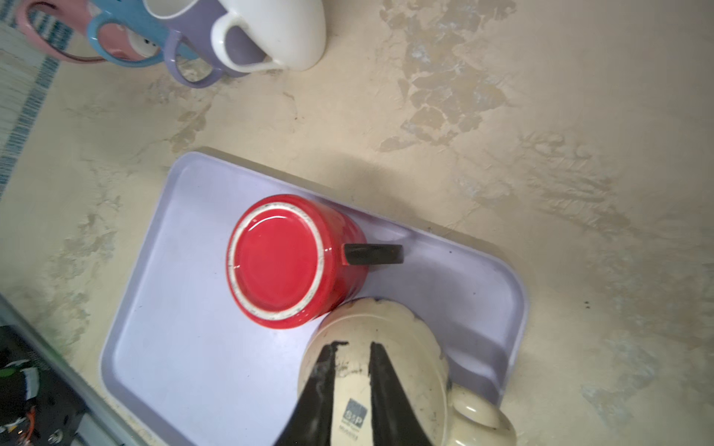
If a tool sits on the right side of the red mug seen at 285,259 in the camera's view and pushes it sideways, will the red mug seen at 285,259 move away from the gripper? Yes.
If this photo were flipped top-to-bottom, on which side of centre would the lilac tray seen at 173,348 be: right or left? Left.
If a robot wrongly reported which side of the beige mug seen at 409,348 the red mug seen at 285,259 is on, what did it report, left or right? Right.
